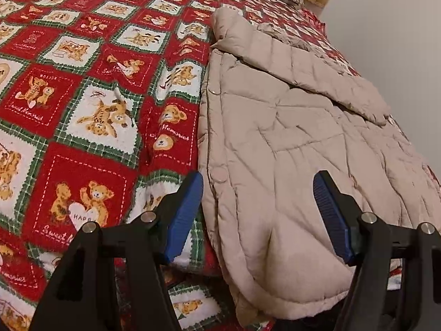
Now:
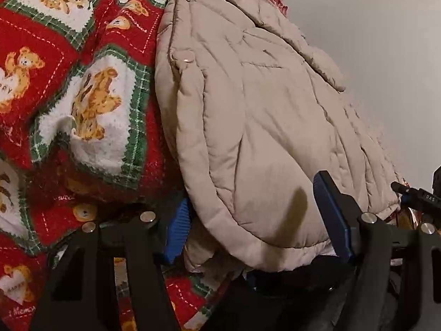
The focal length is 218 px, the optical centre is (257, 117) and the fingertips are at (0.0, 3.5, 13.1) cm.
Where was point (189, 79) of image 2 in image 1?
[224, 205]
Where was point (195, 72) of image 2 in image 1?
[229, 194]
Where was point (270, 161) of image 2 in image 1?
[296, 247]
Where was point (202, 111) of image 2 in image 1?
[237, 226]
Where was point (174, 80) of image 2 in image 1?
[215, 198]
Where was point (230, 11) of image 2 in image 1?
[262, 85]
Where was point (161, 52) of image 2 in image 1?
[202, 168]
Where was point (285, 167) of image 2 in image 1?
[310, 249]
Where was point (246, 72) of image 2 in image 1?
[278, 164]
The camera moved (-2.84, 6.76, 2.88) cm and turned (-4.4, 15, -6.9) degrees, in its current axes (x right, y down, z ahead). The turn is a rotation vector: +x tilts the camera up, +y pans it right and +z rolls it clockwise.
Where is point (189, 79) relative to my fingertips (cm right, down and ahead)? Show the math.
Same point in image 1: (224, 205)
Lens distortion: too large to triangulate
Estimated depth ≈ 11.8 cm
Right of the camera = (x - centre x) * depth / focal length = (189 - 257) * 11.8 / 218 = -3.7 cm
Down from the camera = (y - centre y) * depth / focal length = (79 - 117) * 11.8 / 218 = -2.1 cm
Offset = (right, down, depth) - fingertips = (-3.7, -2.1, 11.8) - (0.0, 3.5, 13.1) = (-3.7, -5.6, -1.3) cm
Would the fingertips close on that exact spot? no
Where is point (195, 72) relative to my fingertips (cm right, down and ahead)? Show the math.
Same point in image 1: (229, 194)
Lens distortion: small
With the camera's turn undone = (229, 194) rotated by (4.4, -15, 6.9) degrees = (160, 173)
Disparity in y = 173 - 72 = 101 px
Pixels from centre = 173 - 117 = 56 px
Depth = (focal length * move down - pixels from centre * move ahead) / disparity = (218 * 6.76 - 56 * 2.88) / 101 = (1473.68 - 161.28) / 101 = 1312.4 / 101 = 13.0 cm
Right of the camera ≈ -3.8 cm
Down from the camera ≈ -2.8 cm
Offset = (right, down, depth) - fingertips = (-3.8, -2.8, 13.0) - (0.0, 3.5, 13.1) = (-3.8, -6.3, -0.1) cm
Would the fingertips close on that exact spot? no
